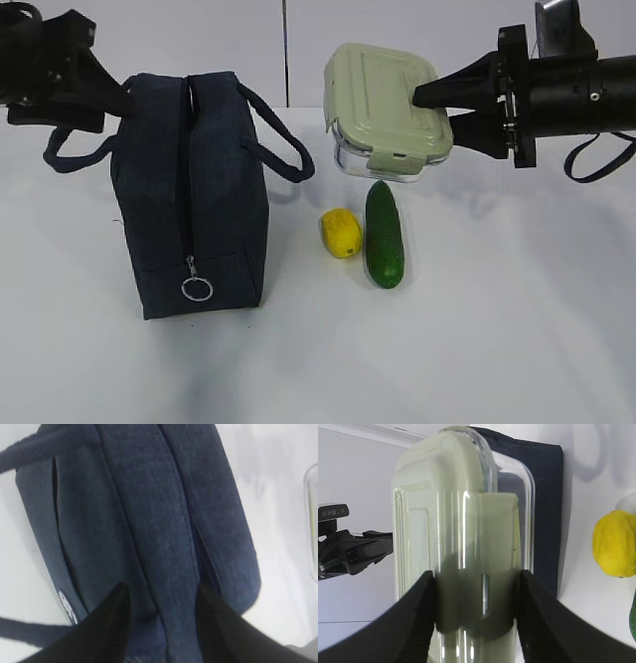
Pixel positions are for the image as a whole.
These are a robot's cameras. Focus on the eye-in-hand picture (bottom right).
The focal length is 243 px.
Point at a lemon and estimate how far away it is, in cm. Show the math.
Position in the image: (615, 544)
Opposite edges: (614, 510), (614, 576)
Span in the image = 576 − 510 = 66 px
Real span ≈ 6.6 cm
Distance from the camera = focal length × real span / span in the image = 243 × 6.6 / 66 = 24.3 cm
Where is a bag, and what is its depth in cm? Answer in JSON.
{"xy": [546, 498], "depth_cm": 32.8}
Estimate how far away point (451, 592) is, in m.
0.104
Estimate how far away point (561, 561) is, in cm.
35.6
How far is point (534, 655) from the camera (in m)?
0.086
